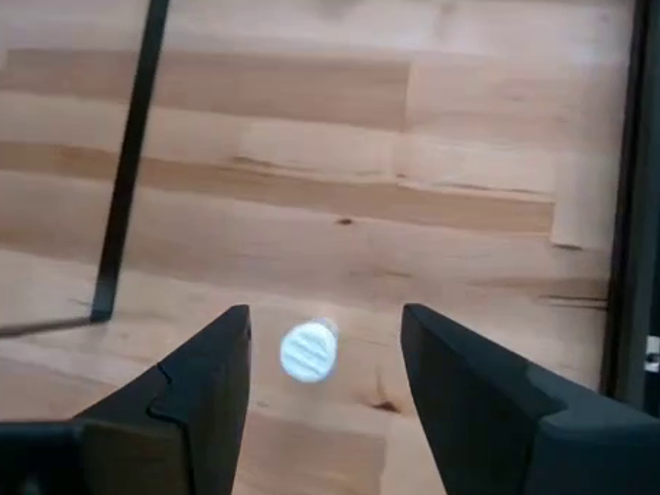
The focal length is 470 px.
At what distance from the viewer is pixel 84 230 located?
241 mm

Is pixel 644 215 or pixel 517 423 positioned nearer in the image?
pixel 517 423

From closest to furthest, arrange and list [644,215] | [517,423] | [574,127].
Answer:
[517,423] < [644,215] < [574,127]

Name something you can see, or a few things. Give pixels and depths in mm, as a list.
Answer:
- tiny white-capped bottle [309, 352]: 226 mm

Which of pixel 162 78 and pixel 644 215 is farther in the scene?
pixel 162 78

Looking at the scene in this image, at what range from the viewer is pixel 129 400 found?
0.200 feet

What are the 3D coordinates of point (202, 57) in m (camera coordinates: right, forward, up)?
(-0.070, 0.249, 0.104)

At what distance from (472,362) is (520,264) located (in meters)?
0.167

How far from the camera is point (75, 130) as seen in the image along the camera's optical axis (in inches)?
9.75

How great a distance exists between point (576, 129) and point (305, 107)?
0.133 m

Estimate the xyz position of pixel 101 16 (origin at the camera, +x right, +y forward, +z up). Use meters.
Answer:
(-0.130, 0.254, 0.132)

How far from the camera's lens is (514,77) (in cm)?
24.0

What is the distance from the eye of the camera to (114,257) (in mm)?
239

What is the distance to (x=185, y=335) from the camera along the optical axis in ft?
0.765

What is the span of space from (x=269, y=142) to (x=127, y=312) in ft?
0.378

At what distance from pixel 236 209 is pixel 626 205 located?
0.603 feet

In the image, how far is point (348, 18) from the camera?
0.247 metres

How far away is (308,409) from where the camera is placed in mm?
227
